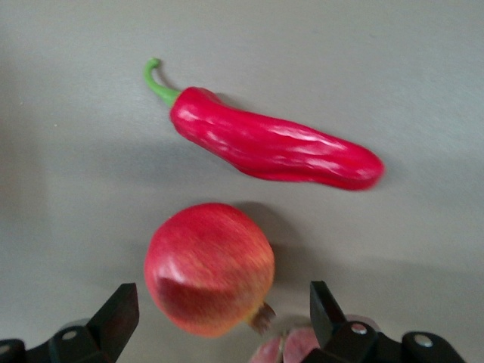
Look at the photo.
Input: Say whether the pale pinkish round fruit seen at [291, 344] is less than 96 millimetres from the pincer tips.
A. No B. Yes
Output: B
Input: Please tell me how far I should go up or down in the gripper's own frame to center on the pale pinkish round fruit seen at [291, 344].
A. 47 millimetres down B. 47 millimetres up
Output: A
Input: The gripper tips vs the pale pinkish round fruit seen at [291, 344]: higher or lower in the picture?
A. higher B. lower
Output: A
